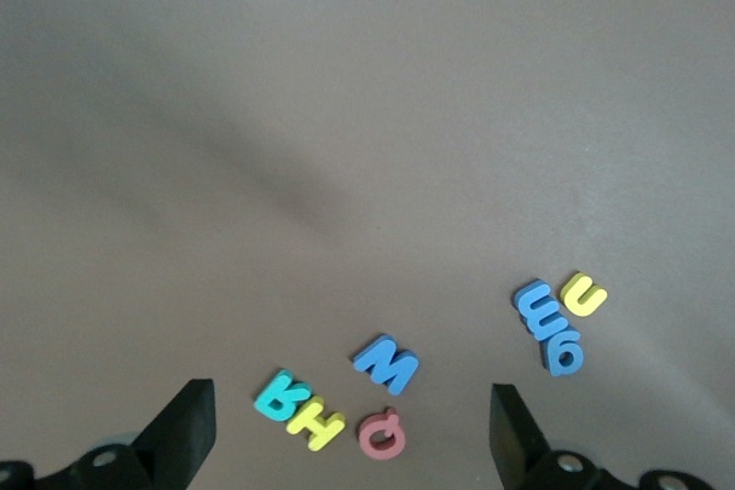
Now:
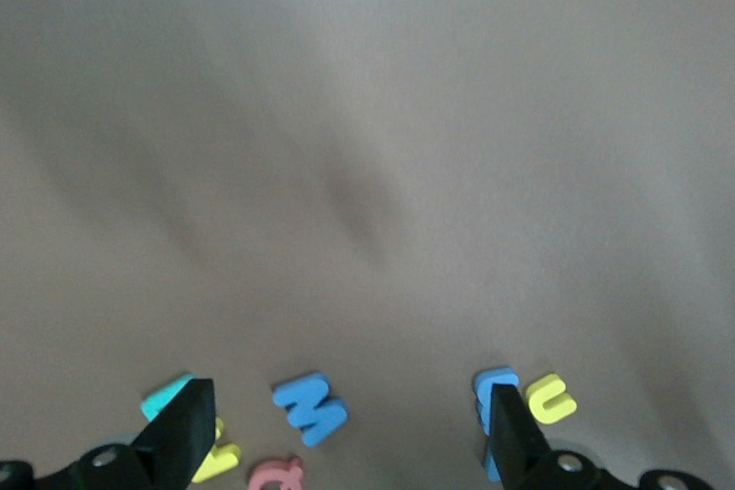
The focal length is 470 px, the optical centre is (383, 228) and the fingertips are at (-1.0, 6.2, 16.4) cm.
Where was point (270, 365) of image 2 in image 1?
[342, 341]
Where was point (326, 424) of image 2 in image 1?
[403, 374]
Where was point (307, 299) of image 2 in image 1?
[354, 279]
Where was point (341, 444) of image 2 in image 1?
[421, 385]
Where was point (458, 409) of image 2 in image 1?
[507, 326]
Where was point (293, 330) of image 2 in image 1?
[351, 308]
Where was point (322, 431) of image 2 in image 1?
[402, 380]
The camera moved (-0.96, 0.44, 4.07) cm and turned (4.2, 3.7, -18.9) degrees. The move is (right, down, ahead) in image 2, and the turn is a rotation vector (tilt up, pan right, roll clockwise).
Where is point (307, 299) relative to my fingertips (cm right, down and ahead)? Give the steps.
Match in image 1: (354, 279)
Lens distortion: small
Without the rotation = (354, 279) rotated by (-4.2, -3.7, 18.9) degrees = (303, 297)
Parallax in x = 303 − 307 = -4 px, too small to triangulate
Depth by eye ≈ 25.6 cm
Right of the camera = (x − centre x) × depth ÷ focal length = (307 − 383) × 25.6 ÷ 470 = -4.1 cm
Down from the camera = (y − centre y) × depth ÷ focal length = (299 − 228) × 25.6 ÷ 470 = 3.9 cm
Offset = (right, down, depth) − fingertips = (-4.1, 3.9, 25.6) − (-1.0, 6.2, 16.4) = (-3.1, -2.3, 9.2) cm
Between the fingers? no
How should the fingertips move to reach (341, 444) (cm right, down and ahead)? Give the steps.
Match in image 1: (421, 385)
Lens distortion: small
Without the rotation = (421, 385) rotated by (-4.2, -3.7, 18.9) degrees = (332, 423)
Parallax in y = 423 − 444 = -21 px
Pixels from centre = 423 − 228 = 195 px
Depth = (focal length × move down − pixels from centre × move ahead) ÷ parallax = (470 × 0.44 − 195 × 4.07) ÷ (-21) = (206.8 − 793.65) ÷ (-21) = -586.85 ÷ (-21) = 27.9 cm
Right of the camera = (x − centre x) × depth ÷ focal length = (341 − 383) × 27.9 ÷ 470 = -2.5 cm
Down from the camera = (y − centre y) × depth ÷ focal length = (444 − 228) × 27.9 ÷ 470 = 12.8 cm
Offset = (right, down, depth) − fingertips = (-2.5, 12.8, 27.9) − (-1.0, 6.2, 16.4) = (-1.5, 6.6, 11.5) cm
Between the fingers? no
